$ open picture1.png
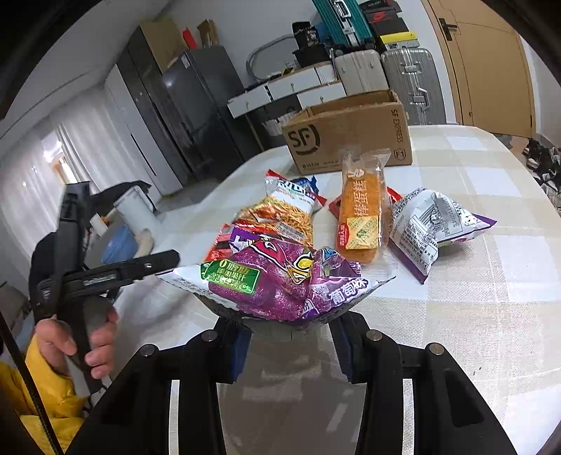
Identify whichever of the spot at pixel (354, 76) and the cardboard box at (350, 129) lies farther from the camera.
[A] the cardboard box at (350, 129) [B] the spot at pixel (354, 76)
[B] the spot at pixel (354, 76)

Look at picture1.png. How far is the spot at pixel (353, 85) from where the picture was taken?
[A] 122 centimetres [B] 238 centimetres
[A] 122 centimetres

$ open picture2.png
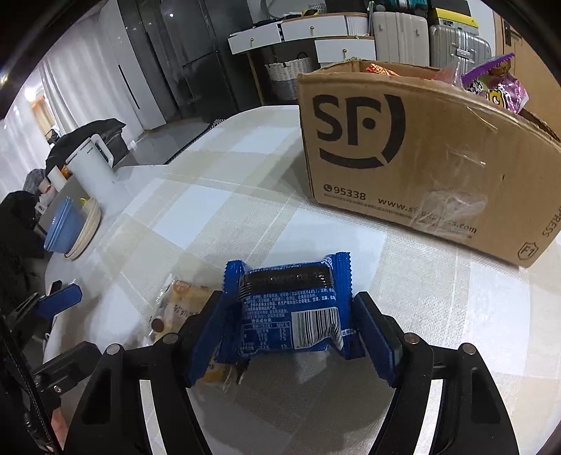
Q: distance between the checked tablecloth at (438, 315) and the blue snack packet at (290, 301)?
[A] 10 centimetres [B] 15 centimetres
[A] 10 centimetres

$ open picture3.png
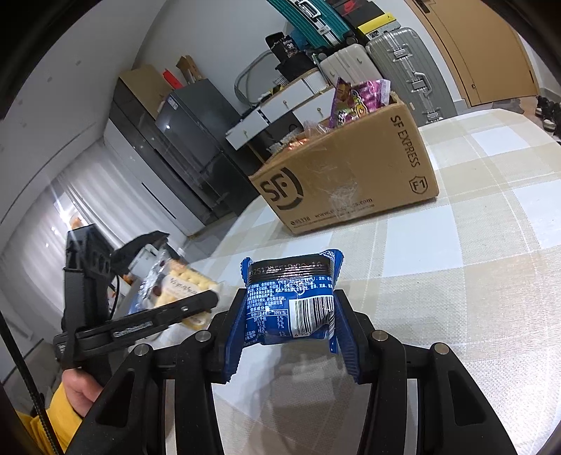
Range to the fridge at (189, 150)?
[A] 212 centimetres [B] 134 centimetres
[A] 212 centimetres

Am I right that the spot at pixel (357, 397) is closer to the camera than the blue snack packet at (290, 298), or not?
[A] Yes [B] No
[B] No

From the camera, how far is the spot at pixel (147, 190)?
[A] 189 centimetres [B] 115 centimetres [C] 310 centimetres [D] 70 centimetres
[C] 310 centimetres

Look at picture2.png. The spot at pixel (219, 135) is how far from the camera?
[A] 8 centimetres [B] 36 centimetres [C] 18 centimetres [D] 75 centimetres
[B] 36 centimetres

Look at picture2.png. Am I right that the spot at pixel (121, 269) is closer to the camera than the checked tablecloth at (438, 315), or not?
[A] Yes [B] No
[B] No

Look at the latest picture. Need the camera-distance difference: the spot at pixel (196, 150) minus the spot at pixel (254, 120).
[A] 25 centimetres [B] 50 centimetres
[B] 50 centimetres

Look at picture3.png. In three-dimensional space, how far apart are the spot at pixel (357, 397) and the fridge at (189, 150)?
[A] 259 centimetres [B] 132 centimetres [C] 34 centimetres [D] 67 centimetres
[A] 259 centimetres

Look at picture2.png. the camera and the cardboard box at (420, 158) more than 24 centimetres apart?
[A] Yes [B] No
[B] No

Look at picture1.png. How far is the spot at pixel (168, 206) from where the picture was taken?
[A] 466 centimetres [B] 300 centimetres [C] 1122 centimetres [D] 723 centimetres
[B] 300 centimetres

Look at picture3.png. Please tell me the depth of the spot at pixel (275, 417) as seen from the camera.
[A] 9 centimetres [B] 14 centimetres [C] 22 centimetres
[B] 14 centimetres

